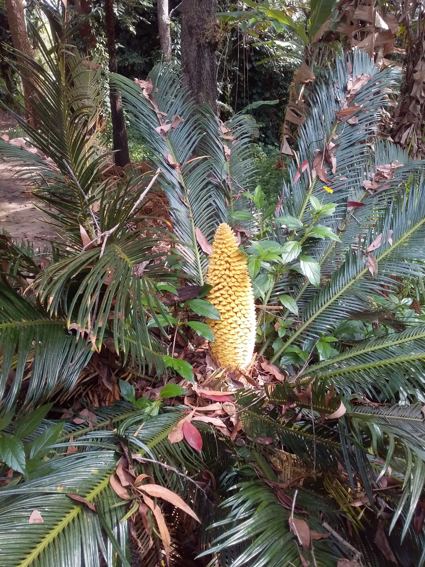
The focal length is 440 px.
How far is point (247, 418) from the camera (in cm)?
115.9
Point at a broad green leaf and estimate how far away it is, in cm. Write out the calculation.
Position in the image: (30, 421)
Edge pixels: (16, 435), (52, 403)
Apparent size = sqrt((52 - 16)**2 + (435 - 403)**2) = 48 px
Real size ~ 10.6 cm
Distance from the camera = focal length * real size / apparent size = 440 * 10.6 / 48 = 97.2 cm
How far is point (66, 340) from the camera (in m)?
1.064
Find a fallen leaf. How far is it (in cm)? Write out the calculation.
Position in the image: (169, 498)
Edge pixels: (144, 484), (201, 523)
Apparent size = sqrt((201 - 144)**2 + (523 - 484)**2) = 69 px
Real size ~ 13.8 cm
Distance from the camera = focal length * real size / apparent size = 440 * 13.8 / 69 = 88.0 cm
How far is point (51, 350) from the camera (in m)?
1.026
